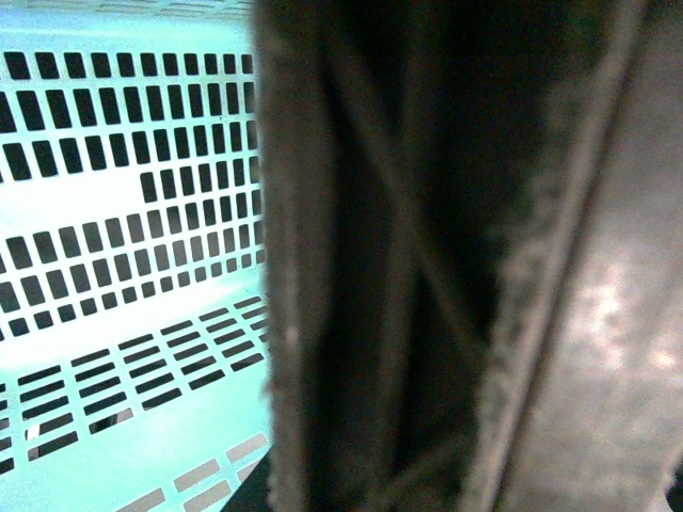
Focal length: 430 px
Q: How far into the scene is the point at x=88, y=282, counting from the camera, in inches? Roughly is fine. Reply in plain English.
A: The point at x=88, y=282 lies at roughly 11 inches from the camera.
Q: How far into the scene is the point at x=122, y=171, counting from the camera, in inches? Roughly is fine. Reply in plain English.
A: The point at x=122, y=171 lies at roughly 10 inches from the camera.
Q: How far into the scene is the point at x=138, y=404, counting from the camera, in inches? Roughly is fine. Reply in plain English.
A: The point at x=138, y=404 lies at roughly 10 inches from the camera.
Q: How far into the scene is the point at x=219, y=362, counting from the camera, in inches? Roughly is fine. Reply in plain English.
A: The point at x=219, y=362 lies at roughly 11 inches from the camera.
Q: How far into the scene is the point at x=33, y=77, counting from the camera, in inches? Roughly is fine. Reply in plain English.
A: The point at x=33, y=77 lies at roughly 8 inches from the camera.
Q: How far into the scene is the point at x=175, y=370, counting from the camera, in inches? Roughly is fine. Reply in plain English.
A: The point at x=175, y=370 lies at roughly 11 inches from the camera.
